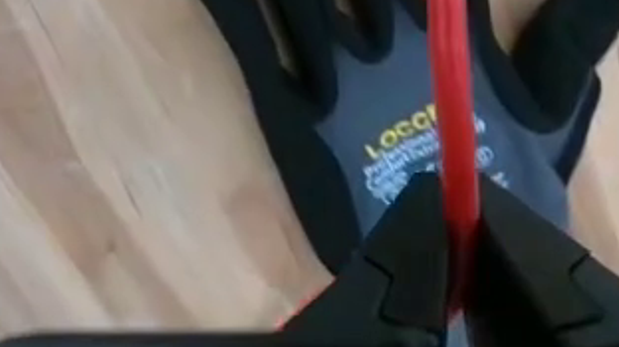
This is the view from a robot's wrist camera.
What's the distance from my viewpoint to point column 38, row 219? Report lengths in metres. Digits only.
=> 0.195
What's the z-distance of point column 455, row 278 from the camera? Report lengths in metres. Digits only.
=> 0.091
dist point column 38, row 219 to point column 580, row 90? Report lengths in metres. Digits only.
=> 0.172
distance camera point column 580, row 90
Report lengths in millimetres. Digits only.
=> 204
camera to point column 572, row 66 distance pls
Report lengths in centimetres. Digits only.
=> 20.1
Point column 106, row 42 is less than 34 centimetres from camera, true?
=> Yes
